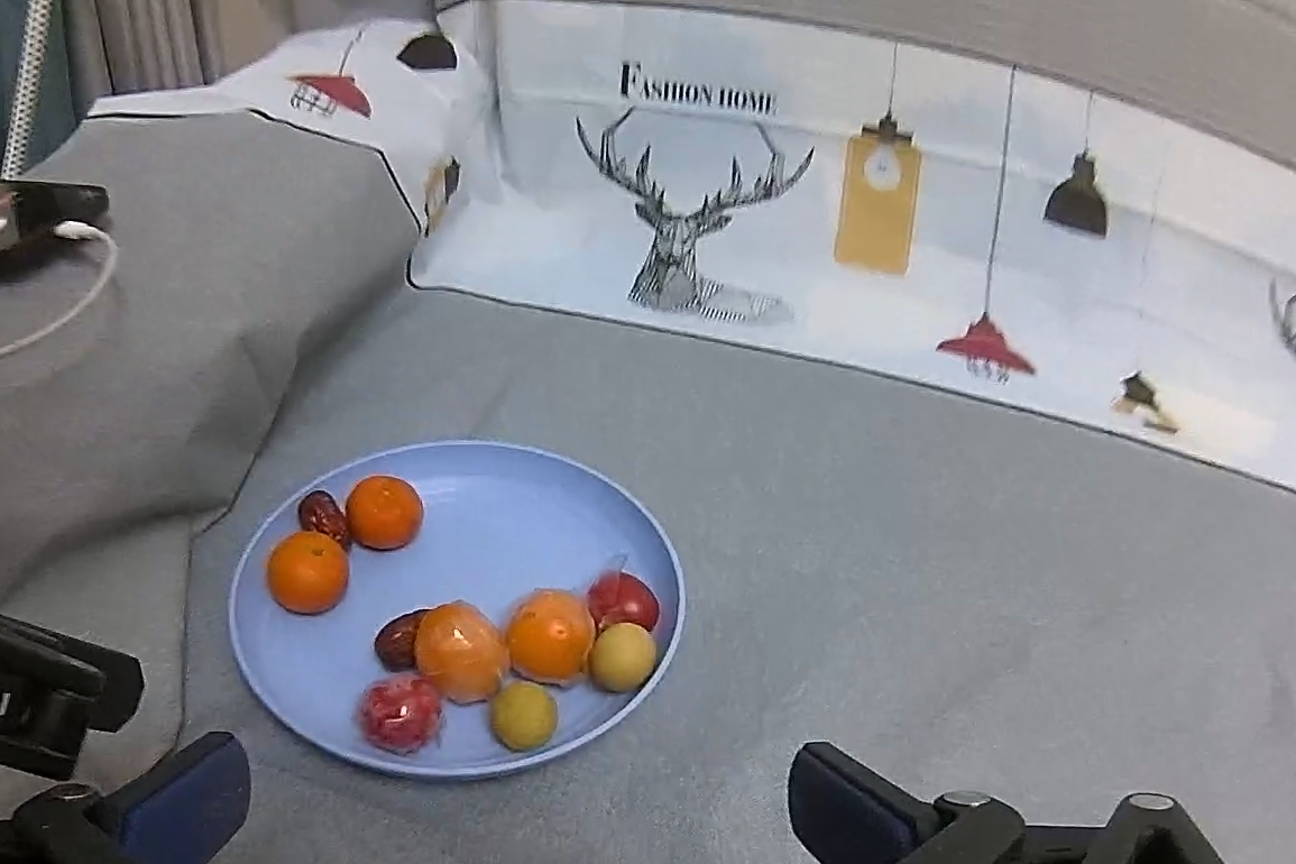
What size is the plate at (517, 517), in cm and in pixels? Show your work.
Actual span ≈ 19.4 cm
Edges: (229, 610), (685, 610)
Span in the image = 685 - 229 = 456 px
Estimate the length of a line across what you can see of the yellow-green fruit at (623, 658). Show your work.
Actual span ≈ 2.7 cm
Edges: (623, 623), (623, 692)
Span in the image = 692 - 623 = 69 px
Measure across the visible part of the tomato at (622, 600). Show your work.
Actual span ≈ 3.0 cm
Edges: (587, 598), (657, 602)
Span in the image = √((657 - 587)² + (602 - 598)²) = 70 px
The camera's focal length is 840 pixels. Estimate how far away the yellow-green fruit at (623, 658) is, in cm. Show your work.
Depth = focal length · actual span / span in the image = 840 · 2.7 / 69 = 32.9 cm
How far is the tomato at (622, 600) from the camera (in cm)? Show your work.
Depth = focal length · actual span / span in the image = 840 · 3.0 / 70 = 36.0 cm
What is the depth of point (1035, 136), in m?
0.501
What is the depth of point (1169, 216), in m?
0.476
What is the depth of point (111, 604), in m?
0.336
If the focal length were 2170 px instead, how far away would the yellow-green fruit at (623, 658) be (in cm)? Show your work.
Depth = focal length · actual span / span in the image = 2170 · 2.7 / 69 = 84.9 cm
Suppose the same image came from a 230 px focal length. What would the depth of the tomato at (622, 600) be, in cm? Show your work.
Depth = focal length · actual span / span in the image = 230 · 3.0 / 70 = 9.9 cm
